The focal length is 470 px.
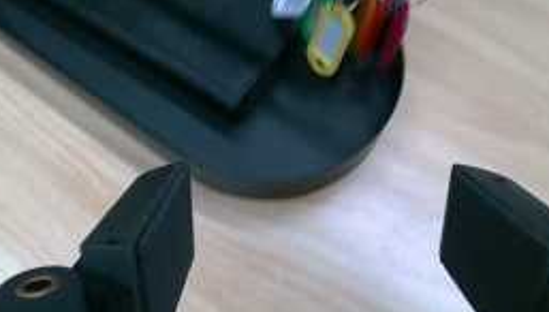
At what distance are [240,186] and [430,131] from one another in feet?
0.39

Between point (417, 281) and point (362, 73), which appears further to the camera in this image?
point (362, 73)

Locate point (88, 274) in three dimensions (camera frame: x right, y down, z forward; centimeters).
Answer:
(-2.9, 1.9, 7.2)

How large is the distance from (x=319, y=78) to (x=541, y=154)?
13.8cm

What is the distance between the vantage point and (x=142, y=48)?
271 millimetres

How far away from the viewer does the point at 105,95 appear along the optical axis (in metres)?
0.28

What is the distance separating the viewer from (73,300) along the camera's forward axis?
6.5cm

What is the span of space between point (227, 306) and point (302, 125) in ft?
0.36

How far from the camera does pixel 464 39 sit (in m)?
0.30

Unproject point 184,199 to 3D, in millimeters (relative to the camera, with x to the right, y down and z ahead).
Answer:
(-19, 10, 100)

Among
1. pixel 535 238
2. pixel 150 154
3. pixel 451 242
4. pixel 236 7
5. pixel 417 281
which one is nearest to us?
pixel 535 238

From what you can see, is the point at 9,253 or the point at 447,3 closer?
the point at 9,253

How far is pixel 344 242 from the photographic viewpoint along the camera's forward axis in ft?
0.80

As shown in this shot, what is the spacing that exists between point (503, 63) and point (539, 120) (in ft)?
0.14

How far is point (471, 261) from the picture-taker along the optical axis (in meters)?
0.09

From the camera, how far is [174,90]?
0.908 ft

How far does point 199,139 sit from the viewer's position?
0.870 feet
